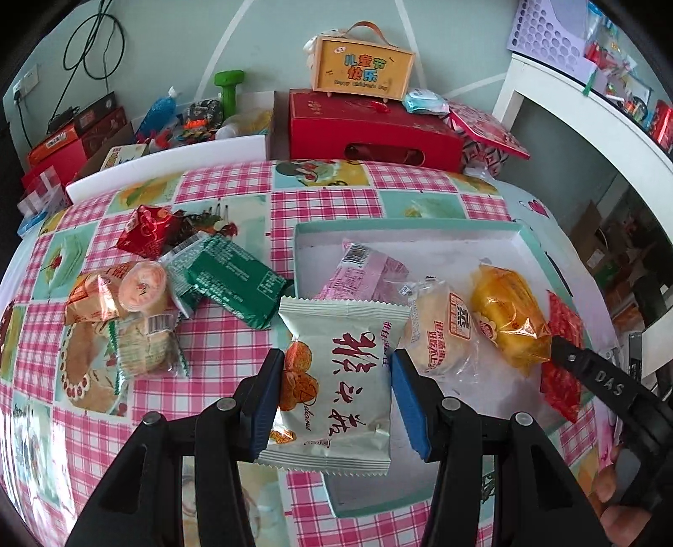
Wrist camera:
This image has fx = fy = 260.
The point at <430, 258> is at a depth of 0.255 m.
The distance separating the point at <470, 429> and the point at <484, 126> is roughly 0.616 m.
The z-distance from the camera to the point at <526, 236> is 0.270 m.
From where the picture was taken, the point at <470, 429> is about 0.065 m away.
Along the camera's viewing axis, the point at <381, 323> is 0.126 m out.
